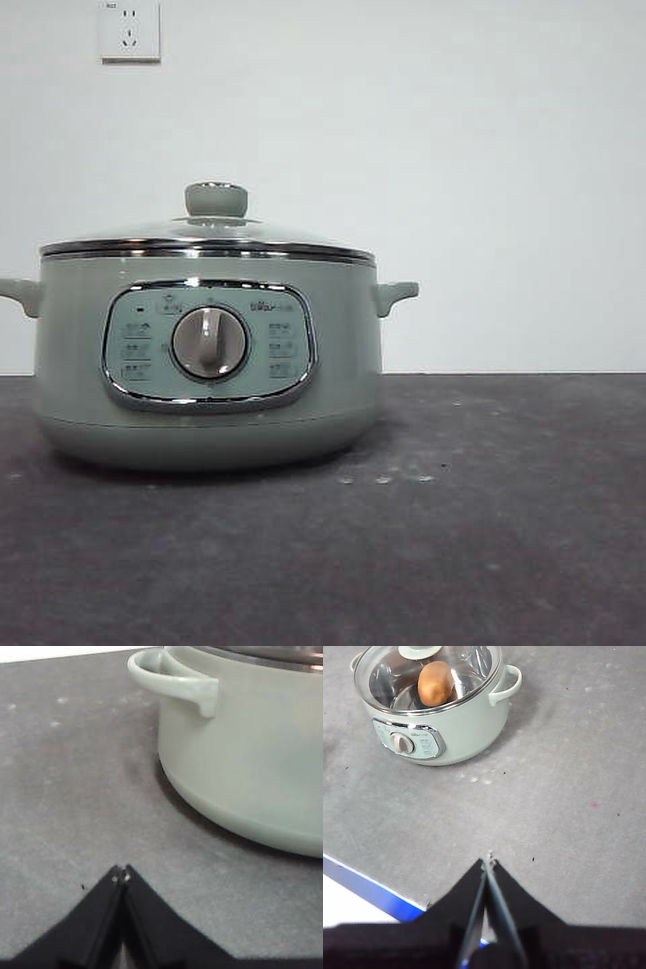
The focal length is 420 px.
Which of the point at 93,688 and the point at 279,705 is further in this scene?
the point at 93,688

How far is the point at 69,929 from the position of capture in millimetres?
89

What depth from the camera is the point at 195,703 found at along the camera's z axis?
0.251 meters

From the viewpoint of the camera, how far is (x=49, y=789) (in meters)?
0.364

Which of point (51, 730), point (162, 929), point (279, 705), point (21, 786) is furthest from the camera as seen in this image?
point (51, 730)

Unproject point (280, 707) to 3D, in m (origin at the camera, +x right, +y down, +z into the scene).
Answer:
(0.063, -0.053, 0.227)

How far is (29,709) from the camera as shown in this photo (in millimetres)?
512

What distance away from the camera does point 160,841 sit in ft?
1.020

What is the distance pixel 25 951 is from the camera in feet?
0.271

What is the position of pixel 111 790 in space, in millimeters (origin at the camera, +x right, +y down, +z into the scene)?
(-44, -15, 364)

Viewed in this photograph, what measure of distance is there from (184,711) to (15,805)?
0.547 ft

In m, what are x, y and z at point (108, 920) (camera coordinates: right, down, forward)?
(-0.013, 0.027, 0.100)

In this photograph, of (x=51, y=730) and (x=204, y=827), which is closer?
(x=204, y=827)

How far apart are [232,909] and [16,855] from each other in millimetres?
153

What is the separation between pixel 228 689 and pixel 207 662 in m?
0.022

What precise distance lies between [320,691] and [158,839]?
15.1 cm

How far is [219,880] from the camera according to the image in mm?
281

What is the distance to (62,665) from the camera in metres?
0.652

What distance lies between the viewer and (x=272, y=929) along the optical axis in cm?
25.2

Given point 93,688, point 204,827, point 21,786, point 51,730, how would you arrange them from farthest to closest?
point 93,688 > point 51,730 > point 21,786 > point 204,827

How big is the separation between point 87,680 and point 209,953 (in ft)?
1.852

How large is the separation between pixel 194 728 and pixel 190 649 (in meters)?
0.048

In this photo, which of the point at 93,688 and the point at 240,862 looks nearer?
the point at 240,862
